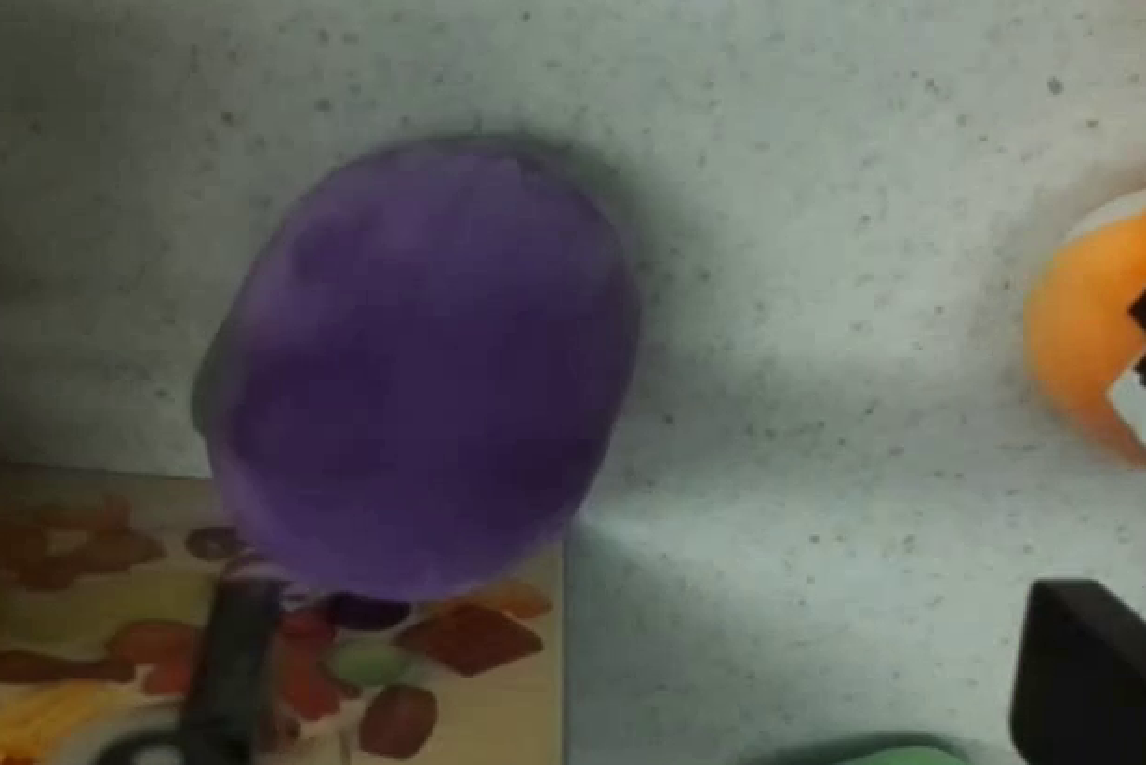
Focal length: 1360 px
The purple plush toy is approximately 6 cm in width.
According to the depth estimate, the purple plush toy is 21 cm from the camera.
